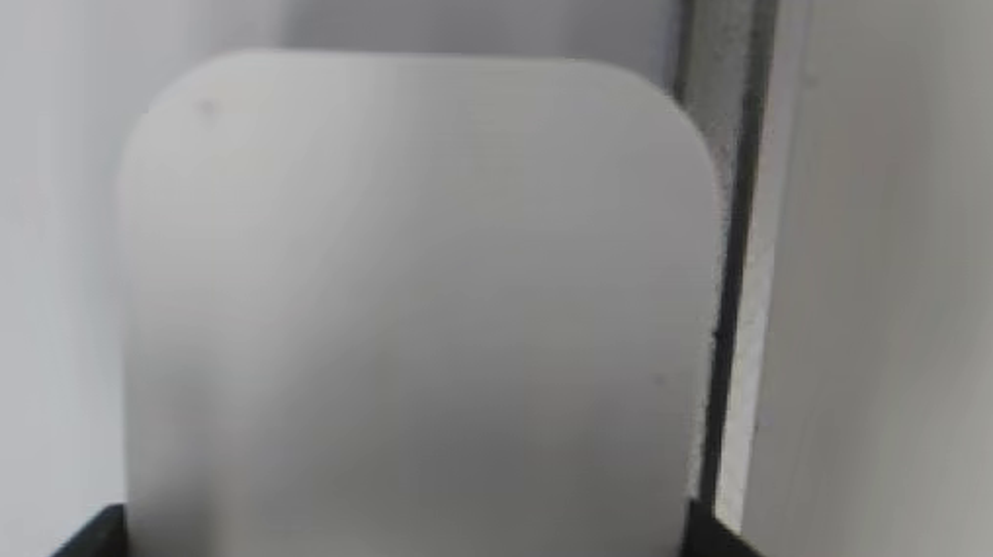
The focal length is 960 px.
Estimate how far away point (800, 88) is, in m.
0.153
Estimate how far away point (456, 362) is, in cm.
9.8
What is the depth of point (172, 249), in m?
0.097
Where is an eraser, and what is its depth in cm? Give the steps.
Position in the image: (411, 452)
Opposite edges: (129, 457), (689, 457)
Size in pixels = 689 - 129 = 560 px
True size ≈ 5.9 cm
Depth = focal length × true size / size in pixels = 960 × 5.9 / 560 = 10.1 cm
